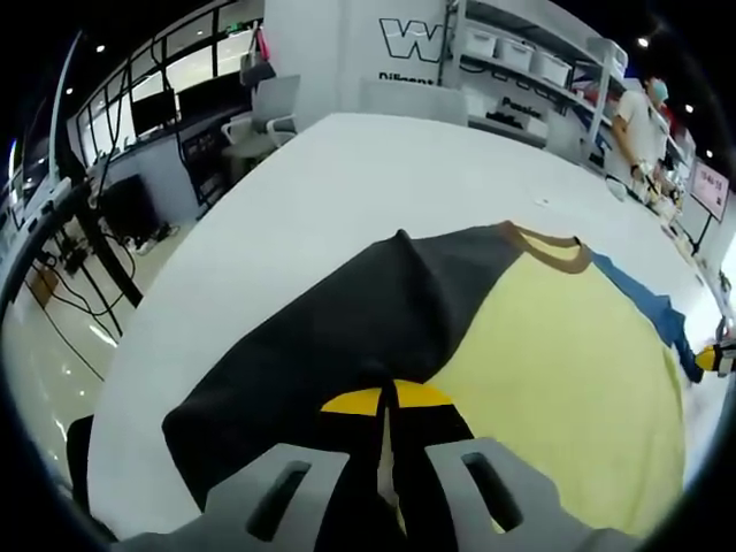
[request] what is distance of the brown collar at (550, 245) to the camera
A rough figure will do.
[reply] 9 in.
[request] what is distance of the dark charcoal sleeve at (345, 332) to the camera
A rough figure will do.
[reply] 5 in.
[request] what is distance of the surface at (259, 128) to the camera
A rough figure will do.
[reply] 60 in.
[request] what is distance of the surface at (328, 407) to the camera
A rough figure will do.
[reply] 3 in.
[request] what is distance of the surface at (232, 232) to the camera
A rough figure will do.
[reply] 8 in.
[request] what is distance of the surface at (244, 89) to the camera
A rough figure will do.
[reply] 58 in.
